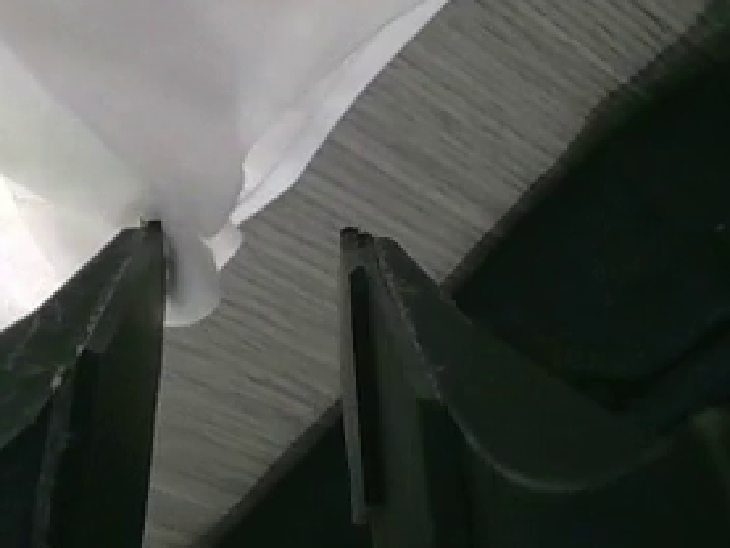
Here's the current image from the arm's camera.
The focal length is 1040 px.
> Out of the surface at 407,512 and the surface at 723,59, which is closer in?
surface at 407,512
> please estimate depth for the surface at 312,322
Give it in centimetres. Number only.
22.1
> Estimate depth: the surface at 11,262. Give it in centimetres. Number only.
19.2
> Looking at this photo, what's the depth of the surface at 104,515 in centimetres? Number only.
10.6
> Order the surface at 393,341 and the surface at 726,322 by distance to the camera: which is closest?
surface at 393,341
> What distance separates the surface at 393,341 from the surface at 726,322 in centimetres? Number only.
12.0
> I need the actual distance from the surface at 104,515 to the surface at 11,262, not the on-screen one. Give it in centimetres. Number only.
9.9
